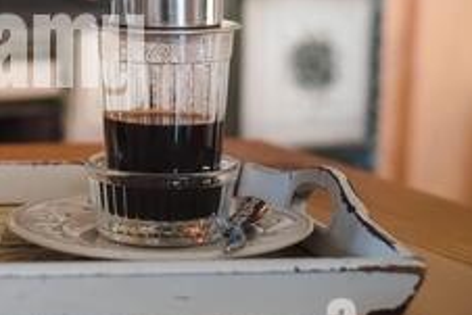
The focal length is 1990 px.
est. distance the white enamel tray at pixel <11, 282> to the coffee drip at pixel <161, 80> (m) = 0.174
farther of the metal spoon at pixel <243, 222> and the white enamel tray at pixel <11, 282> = metal spoon
